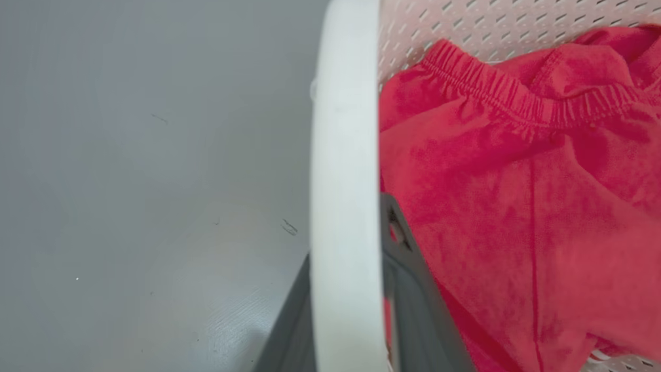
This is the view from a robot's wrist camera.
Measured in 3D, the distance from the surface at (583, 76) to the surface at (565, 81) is 9 millimeters.
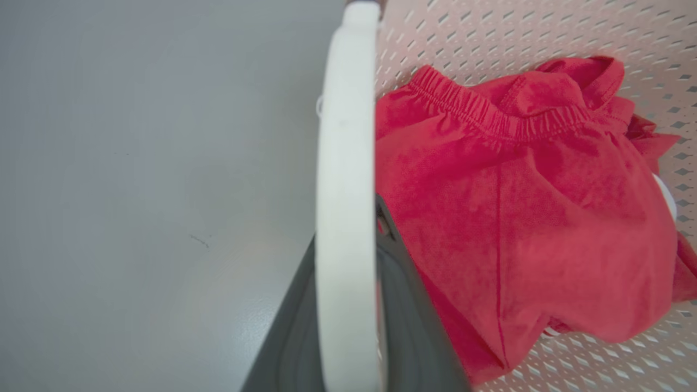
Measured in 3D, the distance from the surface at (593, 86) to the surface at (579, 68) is 16 millimeters.
